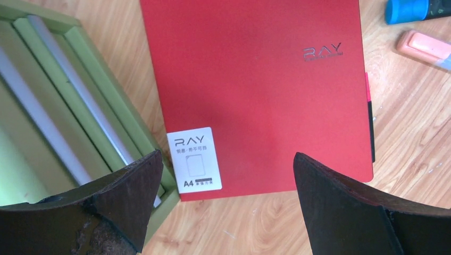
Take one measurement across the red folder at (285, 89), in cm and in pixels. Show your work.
Physical span ≈ 23.2 cm
Edges: (161, 100), (365, 82)
Span in pixels = √((365 − 161)² + (100 − 82)²) = 205 px
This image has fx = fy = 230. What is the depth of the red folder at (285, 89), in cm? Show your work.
Depth = focal length × physical span ÷ span in pixels = 230 × 23.2 ÷ 205 = 26.0 cm
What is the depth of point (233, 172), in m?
0.284
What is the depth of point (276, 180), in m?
0.278
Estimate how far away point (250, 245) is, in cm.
33.2
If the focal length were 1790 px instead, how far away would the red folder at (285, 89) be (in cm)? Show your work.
Depth = focal length × physical span ÷ span in pixels = 1790 × 23.2 ÷ 205 = 202.6 cm
